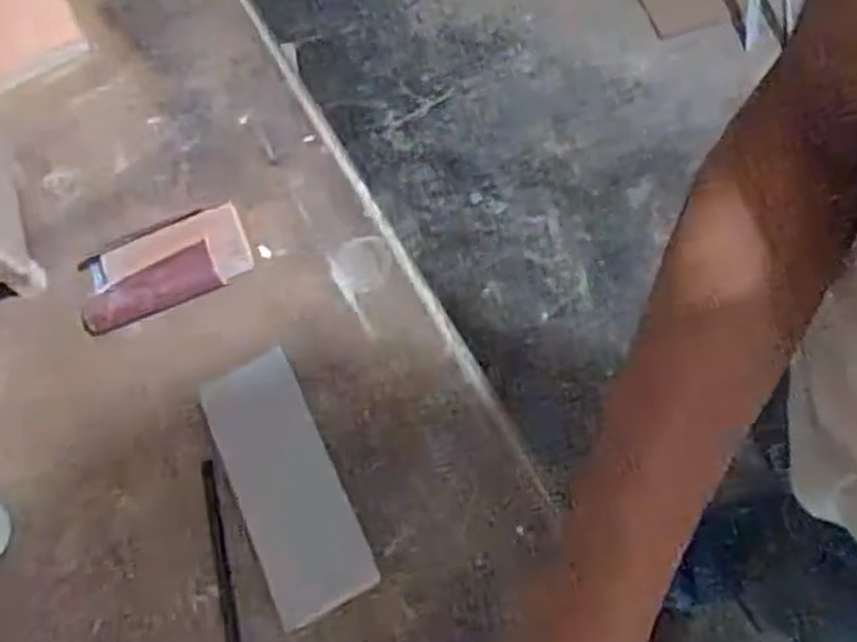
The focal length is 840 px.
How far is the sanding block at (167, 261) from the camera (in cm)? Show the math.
Endpoints: (81, 308), (247, 237)
Physical size ≈ 13.6 cm
Size in the image = √((247 − 81)² + (308 − 237)²) = 181 px
Distance from the camera = focal length × physical size / size in the image = 840 × 13.6 / 181 = 63.1 cm
